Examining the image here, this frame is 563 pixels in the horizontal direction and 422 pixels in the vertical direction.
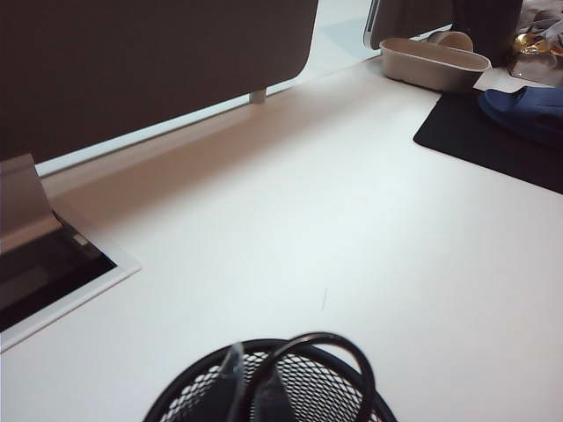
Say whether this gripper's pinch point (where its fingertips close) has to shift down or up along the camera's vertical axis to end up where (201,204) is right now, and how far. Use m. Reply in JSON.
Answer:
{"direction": "up", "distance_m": 0.045}

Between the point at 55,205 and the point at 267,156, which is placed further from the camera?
the point at 267,156

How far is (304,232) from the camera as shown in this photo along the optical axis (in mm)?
364

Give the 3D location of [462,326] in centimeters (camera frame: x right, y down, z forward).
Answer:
(13.0, 8.6, 30.1)

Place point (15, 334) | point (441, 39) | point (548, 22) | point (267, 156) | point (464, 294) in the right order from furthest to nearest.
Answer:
point (548, 22) > point (441, 39) > point (267, 156) > point (464, 294) > point (15, 334)

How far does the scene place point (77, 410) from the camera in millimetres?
221

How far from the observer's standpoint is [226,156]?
447 millimetres

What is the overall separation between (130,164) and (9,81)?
132mm

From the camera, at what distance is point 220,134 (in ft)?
1.599

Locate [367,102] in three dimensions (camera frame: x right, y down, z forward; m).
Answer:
(0.122, -0.171, 0.623)

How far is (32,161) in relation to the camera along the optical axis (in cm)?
31.2

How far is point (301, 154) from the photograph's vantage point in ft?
1.553

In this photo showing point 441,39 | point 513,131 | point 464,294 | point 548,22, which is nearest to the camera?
point 464,294

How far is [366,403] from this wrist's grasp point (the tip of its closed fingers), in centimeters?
6.5

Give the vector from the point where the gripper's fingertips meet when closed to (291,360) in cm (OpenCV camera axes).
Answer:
(1.0, 2.1, 6.3)

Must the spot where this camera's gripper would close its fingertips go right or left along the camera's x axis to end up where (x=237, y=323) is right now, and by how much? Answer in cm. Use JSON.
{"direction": "left", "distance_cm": 2.6}

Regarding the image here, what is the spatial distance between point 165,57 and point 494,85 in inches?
25.53

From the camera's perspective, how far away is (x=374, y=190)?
433mm

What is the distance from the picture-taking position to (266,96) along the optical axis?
0.592 m

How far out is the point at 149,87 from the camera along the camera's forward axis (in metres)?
0.400

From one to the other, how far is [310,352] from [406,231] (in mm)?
252

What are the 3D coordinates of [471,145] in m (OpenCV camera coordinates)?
(0.248, -0.090, 0.544)

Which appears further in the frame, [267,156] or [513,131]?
[513,131]

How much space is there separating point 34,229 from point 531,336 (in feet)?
1.303

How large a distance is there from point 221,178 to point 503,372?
296 mm

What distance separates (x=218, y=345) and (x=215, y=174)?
0.202 m

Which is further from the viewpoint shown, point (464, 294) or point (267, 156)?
point (267, 156)
